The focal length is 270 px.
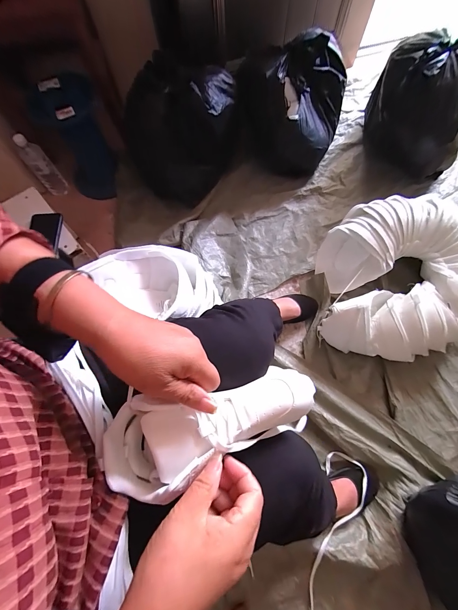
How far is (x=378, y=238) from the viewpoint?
2.562 feet

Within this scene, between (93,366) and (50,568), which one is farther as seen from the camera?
(93,366)

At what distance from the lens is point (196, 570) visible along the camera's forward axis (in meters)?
0.184

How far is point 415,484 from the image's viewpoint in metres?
0.636

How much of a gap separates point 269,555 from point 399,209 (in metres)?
0.997

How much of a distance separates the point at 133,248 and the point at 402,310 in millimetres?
687

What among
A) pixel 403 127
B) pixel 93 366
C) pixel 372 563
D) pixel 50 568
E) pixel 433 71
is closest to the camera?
pixel 50 568

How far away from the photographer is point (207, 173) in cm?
100.1

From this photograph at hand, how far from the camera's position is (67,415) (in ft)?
0.901

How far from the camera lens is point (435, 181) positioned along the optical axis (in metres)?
1.034

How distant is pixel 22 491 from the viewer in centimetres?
17.2

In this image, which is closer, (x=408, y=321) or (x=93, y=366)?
(x=93, y=366)

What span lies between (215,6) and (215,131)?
51.3cm

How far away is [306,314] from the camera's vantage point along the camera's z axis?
83.7cm

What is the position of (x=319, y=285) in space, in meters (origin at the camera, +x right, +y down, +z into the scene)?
(0.286, -0.060, 0.841)

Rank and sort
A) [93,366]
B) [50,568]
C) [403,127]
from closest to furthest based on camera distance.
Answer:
1. [50,568]
2. [93,366]
3. [403,127]

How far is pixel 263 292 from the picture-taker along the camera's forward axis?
87.7 cm

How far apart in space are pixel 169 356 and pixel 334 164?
1.131 meters

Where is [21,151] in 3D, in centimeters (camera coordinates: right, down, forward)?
(-62.9, -46.4, 83.7)

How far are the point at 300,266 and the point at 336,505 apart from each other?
2.176 feet

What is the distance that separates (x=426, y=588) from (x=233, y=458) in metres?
0.739

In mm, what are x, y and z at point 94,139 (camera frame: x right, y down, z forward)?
(-409, -500, 834)
